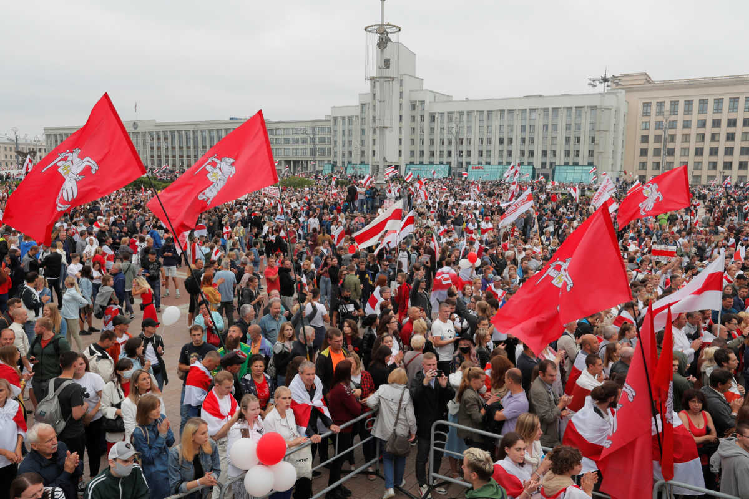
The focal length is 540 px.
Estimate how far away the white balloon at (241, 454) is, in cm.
416.4
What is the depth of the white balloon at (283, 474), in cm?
423.8
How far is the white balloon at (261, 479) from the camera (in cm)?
409.8
